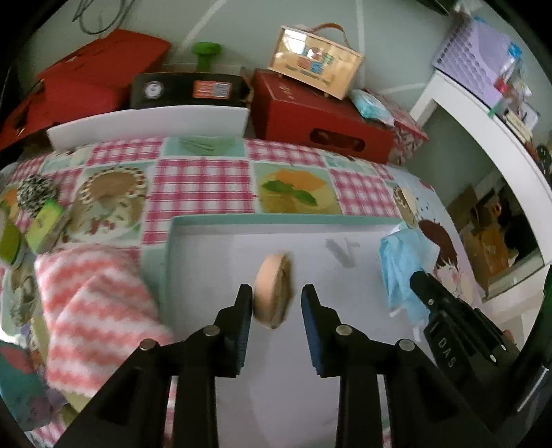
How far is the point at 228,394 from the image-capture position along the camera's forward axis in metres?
0.133

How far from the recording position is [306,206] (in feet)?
0.851

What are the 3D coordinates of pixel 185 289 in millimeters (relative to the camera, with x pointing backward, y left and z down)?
(-168, 78, 46)

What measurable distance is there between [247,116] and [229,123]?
0.104 feet

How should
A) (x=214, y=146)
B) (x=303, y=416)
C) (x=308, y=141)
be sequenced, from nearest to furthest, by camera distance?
(x=303, y=416) → (x=214, y=146) → (x=308, y=141)

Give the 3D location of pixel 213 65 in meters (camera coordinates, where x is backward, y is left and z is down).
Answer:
(-0.413, 0.165, -0.460)

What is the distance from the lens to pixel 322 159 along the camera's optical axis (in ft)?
1.053

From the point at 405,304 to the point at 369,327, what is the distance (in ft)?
0.163

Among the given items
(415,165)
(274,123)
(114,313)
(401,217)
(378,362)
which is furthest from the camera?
(415,165)

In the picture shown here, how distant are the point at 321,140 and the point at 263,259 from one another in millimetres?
311

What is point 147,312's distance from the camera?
0.125 m

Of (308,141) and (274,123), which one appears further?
(308,141)

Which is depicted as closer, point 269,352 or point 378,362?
point 378,362

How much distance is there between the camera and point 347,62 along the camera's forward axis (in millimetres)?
318

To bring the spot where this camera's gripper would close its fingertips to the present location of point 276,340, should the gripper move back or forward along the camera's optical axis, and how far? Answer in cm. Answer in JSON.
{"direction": "forward", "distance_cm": 3.7}

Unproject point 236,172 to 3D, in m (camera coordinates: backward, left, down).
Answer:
(-0.256, 0.048, -0.082)

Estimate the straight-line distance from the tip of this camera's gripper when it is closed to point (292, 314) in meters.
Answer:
0.065

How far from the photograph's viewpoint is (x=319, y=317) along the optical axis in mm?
89

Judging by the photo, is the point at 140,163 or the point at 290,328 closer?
the point at 290,328

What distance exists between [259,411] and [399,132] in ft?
2.177

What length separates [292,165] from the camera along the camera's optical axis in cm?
29.0

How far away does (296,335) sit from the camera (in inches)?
6.87

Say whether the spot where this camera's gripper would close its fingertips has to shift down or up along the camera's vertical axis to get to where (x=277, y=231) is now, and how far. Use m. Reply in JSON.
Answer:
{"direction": "up", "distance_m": 0.040}

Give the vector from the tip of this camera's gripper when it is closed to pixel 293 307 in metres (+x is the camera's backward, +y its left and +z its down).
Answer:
(-0.056, -0.017, 0.030)

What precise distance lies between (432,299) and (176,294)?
207 mm

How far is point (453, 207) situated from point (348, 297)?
166.1 cm

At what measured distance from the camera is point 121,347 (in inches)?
3.79
